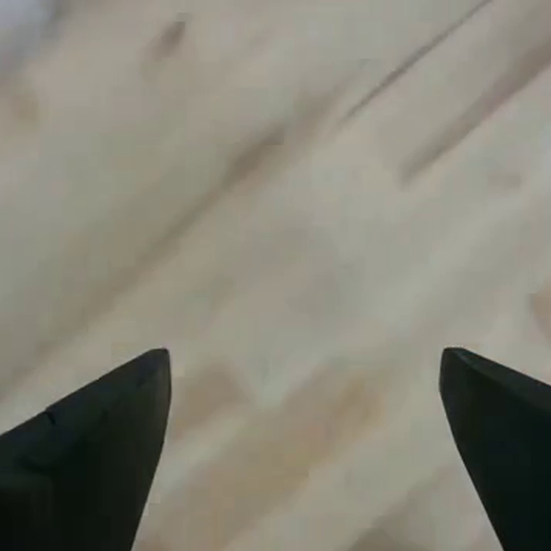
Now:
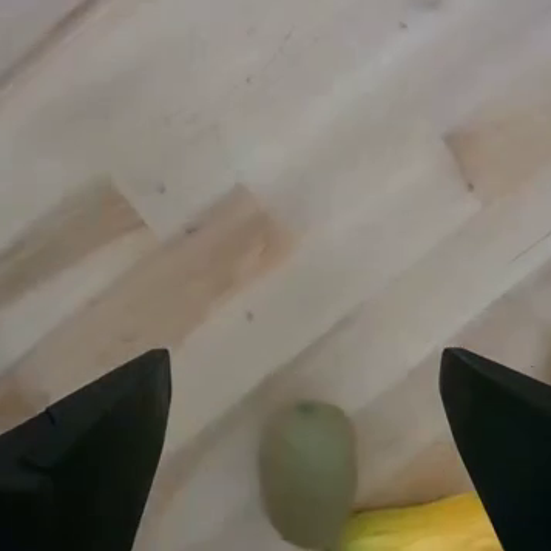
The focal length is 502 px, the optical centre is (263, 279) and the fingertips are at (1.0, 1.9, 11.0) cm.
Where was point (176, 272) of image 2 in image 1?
[279, 439]
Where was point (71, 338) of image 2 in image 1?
[184, 503]
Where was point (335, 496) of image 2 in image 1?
out of view
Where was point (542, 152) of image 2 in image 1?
out of view
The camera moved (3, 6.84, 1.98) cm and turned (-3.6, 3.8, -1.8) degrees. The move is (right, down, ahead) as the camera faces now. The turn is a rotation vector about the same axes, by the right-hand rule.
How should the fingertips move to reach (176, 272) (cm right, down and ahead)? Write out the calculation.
Same point in image 1: (279, 439)
Lens distortion: small
With the camera's turn undone = (279, 439) rotated by (3.6, -3.8, 1.8) degrees = (241, 405)
Parallax in y = 405 - 272 = 133 px
Pixels from centre = 405 - 279 = 126 px
Depth = (focal length × move down - pixels from centre × move ahead) / parallax = (502 × 6.84 - 126 × 1.98) / 133 = (3433.68 - 249.48) / 133 = 3184.2 / 133 = 23.9 cm
Right of the camera = (x - centre x) × depth / focal length = (176 - 263) × 23.9 / 502 = -4.1 cm
Down from the camera = (y - centre y) × depth / focal length = (272 - 279) × 23.9 / 502 = -0.3 cm
From the fingertips = (right, down, depth) - fingertips = (-4.1, -0.3, 23.9) - (1.0, 1.9, 11.0) = (-5.1, -2.2, 12.9) cm
Is that point where the fingertips would close? no
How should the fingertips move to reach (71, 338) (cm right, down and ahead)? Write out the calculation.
Same point in image 1: (184, 503)
Lens distortion: small
With the camera's turn undone = (184, 503) rotated by (3.6, -3.8, 1.8) degrees = (145, 466)
Parallax in y = 466 - 338 = 128 px
Pixels from centre = 466 - 279 = 187 px
Depth = (focal length × move down - pixels from centre × move ahead) / parallax = (502 × 6.84 - 187 × 1.98) / 128 = (3433.68 - 370.26) / 128 = 3063.42 / 128 = 23.9 cm
Right of the camera = (x - centre x) × depth / focal length = (71 - 263) × 23.9 / 502 = -9.1 cm
Down from the camera = (y - centre y) × depth / focal length = (338 - 279) × 23.9 / 502 = 2.8 cm
From the fingertips = (right, down, depth) - fingertips = (-9.1, 2.8, 23.9) - (1.0, 1.9, 11.0) = (-10.1, 0.9, 12.9) cm
Is that point where the fingertips would close? no
